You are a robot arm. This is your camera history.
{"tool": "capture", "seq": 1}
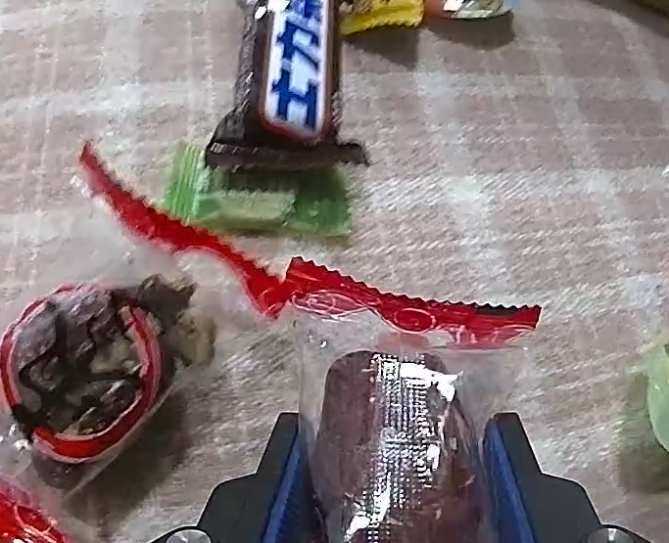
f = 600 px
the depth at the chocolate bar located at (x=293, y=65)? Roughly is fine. around 15 centimeters
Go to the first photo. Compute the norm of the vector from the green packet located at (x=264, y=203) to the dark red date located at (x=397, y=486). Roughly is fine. around 8 centimeters
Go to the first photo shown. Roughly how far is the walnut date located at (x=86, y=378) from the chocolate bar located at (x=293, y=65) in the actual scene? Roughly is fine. around 9 centimeters
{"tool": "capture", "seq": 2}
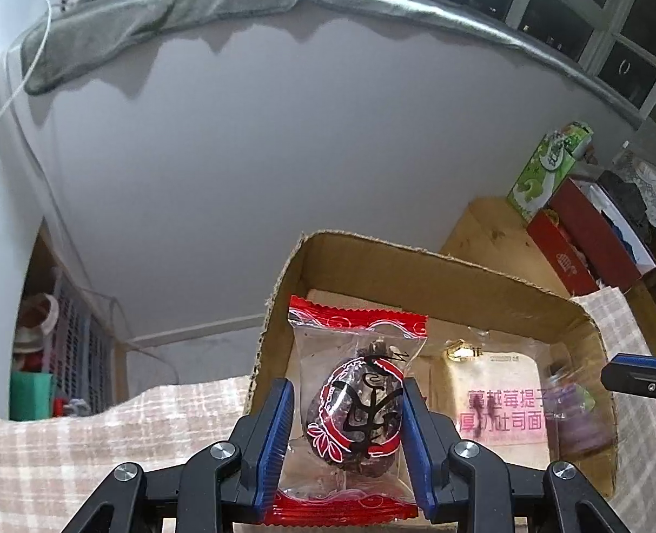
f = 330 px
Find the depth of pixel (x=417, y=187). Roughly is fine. around 73 centimeters
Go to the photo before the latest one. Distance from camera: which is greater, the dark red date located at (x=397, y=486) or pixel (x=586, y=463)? pixel (x=586, y=463)
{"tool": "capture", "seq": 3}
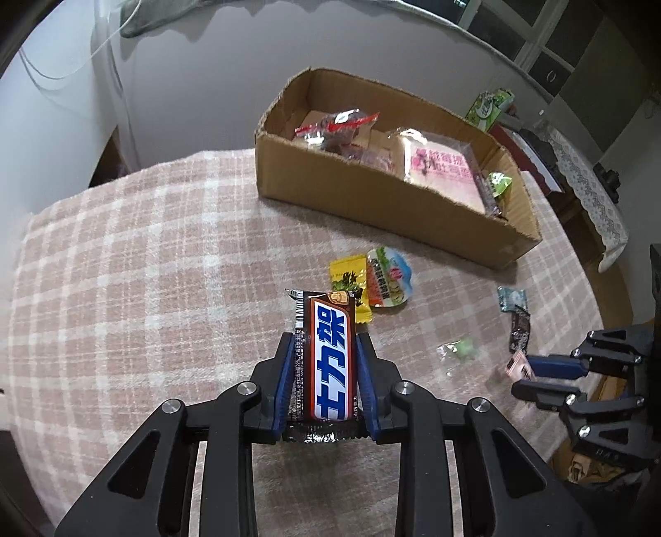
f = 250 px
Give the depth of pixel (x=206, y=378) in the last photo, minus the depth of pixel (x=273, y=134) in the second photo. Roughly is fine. -39 centimeters
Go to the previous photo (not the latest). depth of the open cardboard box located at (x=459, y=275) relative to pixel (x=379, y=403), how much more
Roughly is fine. around 13 centimeters
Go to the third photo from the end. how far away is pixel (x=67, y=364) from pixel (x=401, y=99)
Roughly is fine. around 12 centimeters
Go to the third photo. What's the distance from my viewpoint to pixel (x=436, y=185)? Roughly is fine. around 20 centimeters
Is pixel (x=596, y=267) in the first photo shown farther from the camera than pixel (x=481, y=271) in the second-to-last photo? no
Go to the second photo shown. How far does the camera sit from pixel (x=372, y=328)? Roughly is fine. around 12 centimeters
